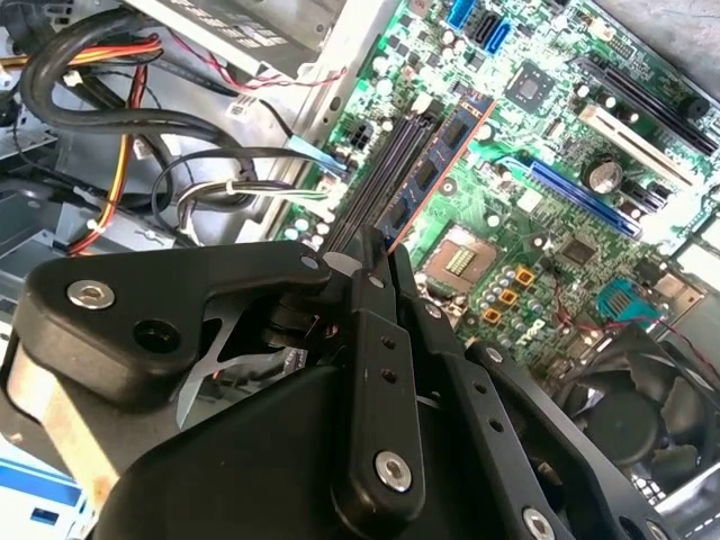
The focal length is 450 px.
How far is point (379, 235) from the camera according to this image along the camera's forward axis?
0.508 ft

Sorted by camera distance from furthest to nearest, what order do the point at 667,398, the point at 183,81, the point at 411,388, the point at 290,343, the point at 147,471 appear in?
the point at 183,81 > the point at 667,398 > the point at 290,343 > the point at 411,388 > the point at 147,471

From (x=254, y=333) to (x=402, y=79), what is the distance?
197 millimetres

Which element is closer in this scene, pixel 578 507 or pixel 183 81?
pixel 578 507

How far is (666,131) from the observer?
0.853 feet

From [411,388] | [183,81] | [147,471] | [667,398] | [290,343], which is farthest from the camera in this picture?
[183,81]

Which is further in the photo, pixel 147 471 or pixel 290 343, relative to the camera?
pixel 290 343

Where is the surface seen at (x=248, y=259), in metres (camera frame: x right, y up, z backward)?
(-0.024, 0.002, -0.098)

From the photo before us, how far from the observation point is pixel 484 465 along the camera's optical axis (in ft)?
0.231

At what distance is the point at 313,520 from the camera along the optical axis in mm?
58

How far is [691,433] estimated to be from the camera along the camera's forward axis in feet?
0.718

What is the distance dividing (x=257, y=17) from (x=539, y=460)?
252 mm

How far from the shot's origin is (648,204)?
0.914 ft

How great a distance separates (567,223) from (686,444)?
143 mm

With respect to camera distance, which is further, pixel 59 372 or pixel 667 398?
pixel 667 398

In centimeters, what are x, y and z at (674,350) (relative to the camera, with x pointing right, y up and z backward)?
(19.1, -4.9, -26.7)

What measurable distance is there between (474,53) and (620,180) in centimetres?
12.2

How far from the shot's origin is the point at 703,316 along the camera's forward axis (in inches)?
10.71

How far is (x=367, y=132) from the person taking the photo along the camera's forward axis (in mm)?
263

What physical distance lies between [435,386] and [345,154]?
19.9 centimetres

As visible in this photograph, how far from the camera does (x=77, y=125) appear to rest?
0.610 feet

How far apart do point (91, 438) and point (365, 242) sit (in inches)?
3.97

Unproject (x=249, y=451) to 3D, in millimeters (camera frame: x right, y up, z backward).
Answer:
(-16, -26, -63)
